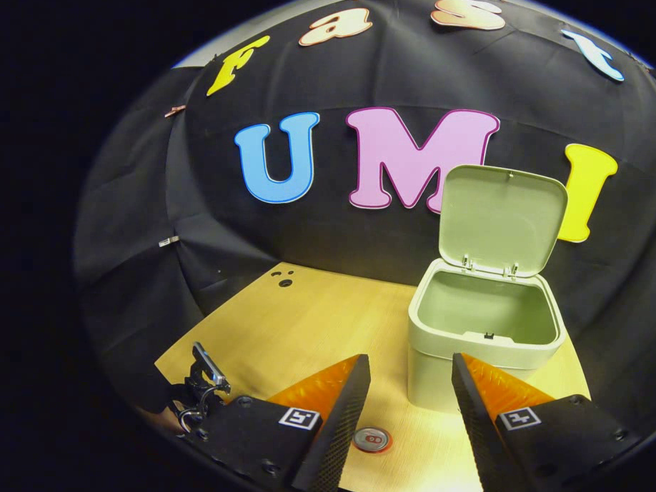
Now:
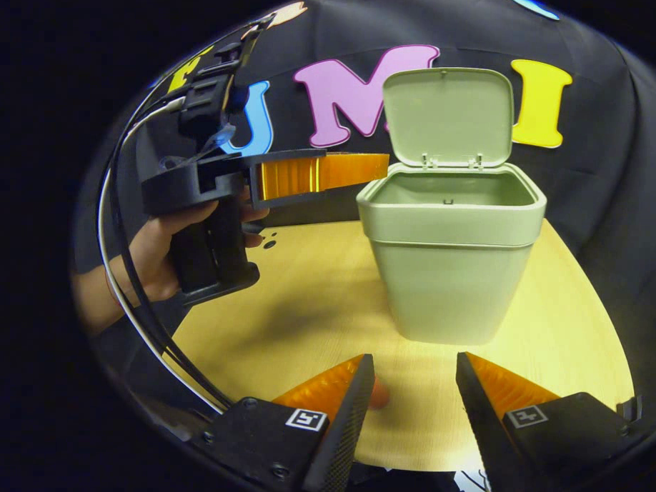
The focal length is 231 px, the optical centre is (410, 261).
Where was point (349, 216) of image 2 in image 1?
[369, 275]
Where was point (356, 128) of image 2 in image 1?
[399, 196]
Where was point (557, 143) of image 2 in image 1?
[583, 238]
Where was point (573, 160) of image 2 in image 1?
[592, 252]
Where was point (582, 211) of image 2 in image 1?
[589, 299]
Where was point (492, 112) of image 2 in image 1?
[540, 225]
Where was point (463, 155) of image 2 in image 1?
[501, 262]
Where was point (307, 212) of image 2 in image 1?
[329, 262]
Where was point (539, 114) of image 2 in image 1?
[575, 208]
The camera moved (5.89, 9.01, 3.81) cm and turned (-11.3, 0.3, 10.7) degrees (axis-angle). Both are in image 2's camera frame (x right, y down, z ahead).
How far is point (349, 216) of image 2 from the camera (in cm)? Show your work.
In image 1: (369, 275)
Lens distortion: too large to triangulate
Depth ≈ 75.7 cm
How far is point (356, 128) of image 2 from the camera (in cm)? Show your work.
In image 1: (399, 196)
Lens distortion: too large to triangulate
Depth ≈ 45.8 cm
